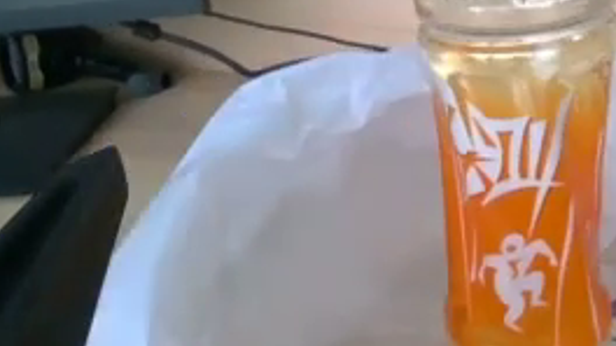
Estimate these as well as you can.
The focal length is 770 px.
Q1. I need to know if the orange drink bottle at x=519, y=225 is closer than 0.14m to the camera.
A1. No

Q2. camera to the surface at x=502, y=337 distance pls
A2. Looks like 0.303m.

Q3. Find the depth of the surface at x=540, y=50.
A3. Somewhere near 0.248m.

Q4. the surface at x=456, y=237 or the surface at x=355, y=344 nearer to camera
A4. The surface at x=456, y=237, by the look of it.

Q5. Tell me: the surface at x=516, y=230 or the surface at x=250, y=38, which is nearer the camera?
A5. Should be the surface at x=516, y=230.

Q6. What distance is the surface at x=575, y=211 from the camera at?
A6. 0.282m, roughly.

